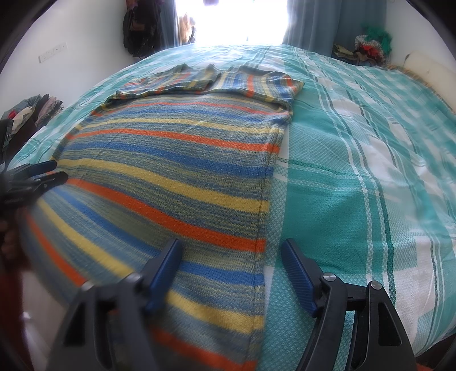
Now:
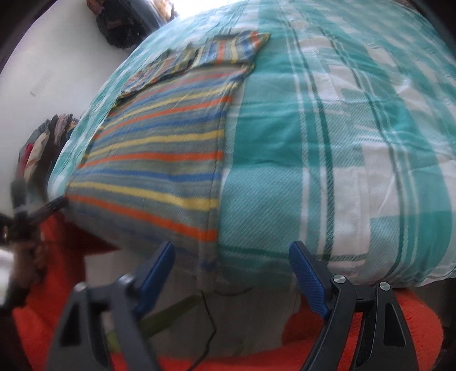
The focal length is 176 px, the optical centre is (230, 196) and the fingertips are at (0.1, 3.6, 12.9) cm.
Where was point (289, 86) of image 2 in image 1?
[341, 152]
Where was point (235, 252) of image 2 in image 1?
out of view
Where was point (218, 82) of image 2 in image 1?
[252, 118]
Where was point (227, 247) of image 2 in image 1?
out of view
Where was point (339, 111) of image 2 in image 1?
[394, 197]
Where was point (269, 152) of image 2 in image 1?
[331, 251]
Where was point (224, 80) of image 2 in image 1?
[261, 119]
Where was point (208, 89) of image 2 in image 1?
[238, 124]
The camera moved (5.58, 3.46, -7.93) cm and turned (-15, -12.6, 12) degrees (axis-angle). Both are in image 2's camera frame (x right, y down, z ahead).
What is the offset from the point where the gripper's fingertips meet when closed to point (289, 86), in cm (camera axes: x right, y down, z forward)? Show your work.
Match in image 1: (341, 152)
Lens distortion: too large to triangulate
Estimated depth ≈ 18.7 cm
Right of the camera ≈ 7.6 cm
Down from the camera ≈ -14.3 cm
Offset = (right, down, depth) − fingertips = (7.6, -14.3, 18.7) − (0.1, 3.6, 12.9) = (7.5, -17.9, 5.8) cm
Between the fingers? no
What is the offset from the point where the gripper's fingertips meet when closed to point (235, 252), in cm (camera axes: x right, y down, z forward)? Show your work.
Match in image 1: out of view, so can't triangulate
Estimated depth ≈ 14.3 cm
Right of the camera ≈ 0.5 cm
Down from the camera ≈ 4.7 cm
Offset = (right, down, depth) − fingertips = (0.5, 4.7, 14.3) − (0.1, 3.6, 12.9) = (0.4, 1.1, 1.4) cm
Between the fingers? maybe
